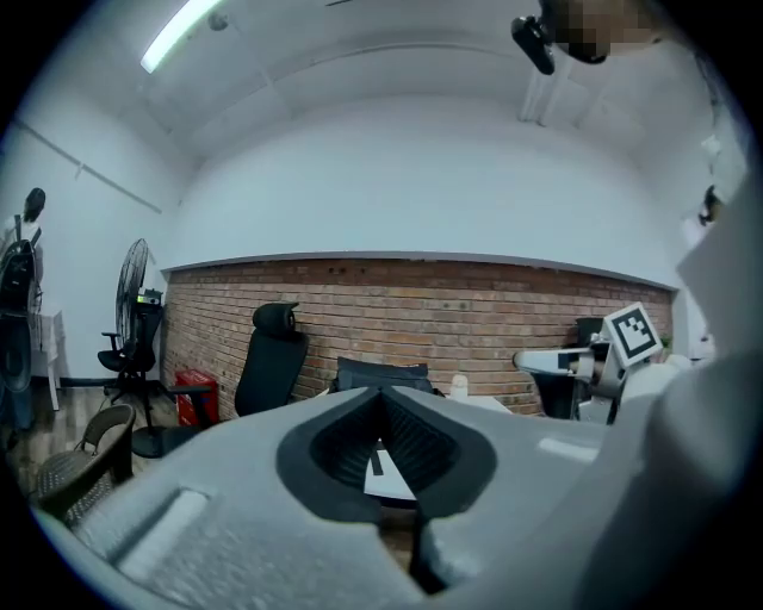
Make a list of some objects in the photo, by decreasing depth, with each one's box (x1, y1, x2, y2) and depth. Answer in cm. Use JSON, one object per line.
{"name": "black office chair", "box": [162, 303, 309, 453], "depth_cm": 77.2}
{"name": "white bottle", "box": [449, 374, 469, 400], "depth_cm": 63.9}
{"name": "black bag", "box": [329, 357, 442, 396], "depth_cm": 53.5}

